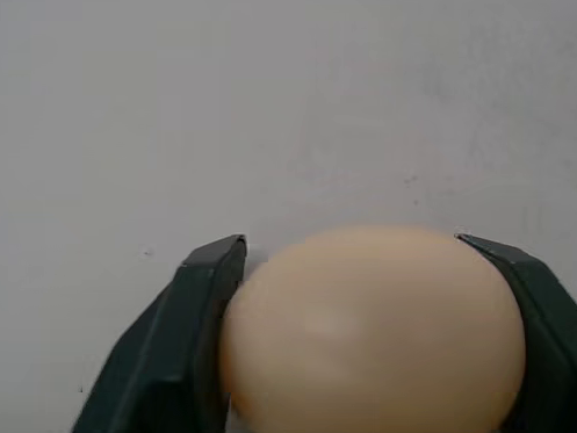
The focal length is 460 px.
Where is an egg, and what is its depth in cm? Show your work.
Position in the image: (373, 341)
Edge pixels: (221, 349), (524, 349)
Span in the image = 524 - 221 = 303 px
Physical span: about 4.5 cm
Distance = focal length * physical span / span in the image = 460 * 4.5 / 303 = 6.8 cm
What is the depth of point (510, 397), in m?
0.067
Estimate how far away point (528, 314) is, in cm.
6.9
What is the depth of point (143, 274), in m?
0.103
